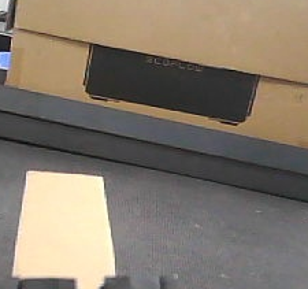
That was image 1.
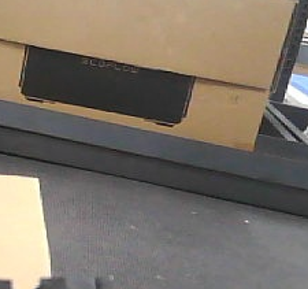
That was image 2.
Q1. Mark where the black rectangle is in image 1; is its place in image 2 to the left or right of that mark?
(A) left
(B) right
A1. A

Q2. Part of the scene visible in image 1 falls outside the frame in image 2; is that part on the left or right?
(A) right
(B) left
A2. B

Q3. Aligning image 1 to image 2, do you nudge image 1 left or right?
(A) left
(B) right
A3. A

